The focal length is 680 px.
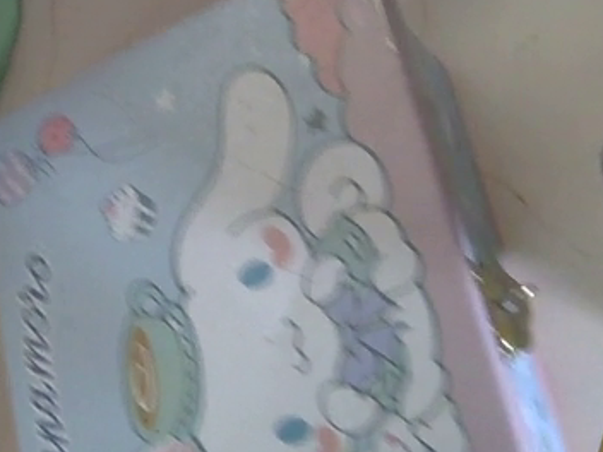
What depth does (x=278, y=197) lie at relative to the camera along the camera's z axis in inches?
5.95

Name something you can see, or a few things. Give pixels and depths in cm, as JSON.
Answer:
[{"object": "pastel cartoon tin", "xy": [266, 336], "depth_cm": 15.1}]

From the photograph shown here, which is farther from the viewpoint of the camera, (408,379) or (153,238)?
(153,238)

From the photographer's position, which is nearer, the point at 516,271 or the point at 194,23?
the point at 194,23

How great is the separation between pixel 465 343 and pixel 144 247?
80mm

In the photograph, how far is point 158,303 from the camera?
16.3 centimetres

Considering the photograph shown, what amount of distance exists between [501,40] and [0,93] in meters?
0.215

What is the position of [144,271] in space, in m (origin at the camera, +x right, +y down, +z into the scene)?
(-0.039, 0.011, 0.166)

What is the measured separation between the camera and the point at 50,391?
17.7cm

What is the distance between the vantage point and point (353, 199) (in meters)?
0.142

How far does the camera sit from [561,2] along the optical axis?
19.9 centimetres

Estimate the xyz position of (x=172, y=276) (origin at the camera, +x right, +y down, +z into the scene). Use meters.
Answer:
(-0.031, 0.012, 0.162)

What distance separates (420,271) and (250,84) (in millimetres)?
58

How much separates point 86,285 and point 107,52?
13.2cm

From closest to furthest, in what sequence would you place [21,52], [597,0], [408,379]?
[408,379], [597,0], [21,52]

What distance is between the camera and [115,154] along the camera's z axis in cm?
17.1

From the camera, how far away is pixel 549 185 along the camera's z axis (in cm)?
19.8

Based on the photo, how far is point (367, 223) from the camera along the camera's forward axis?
0.141 metres
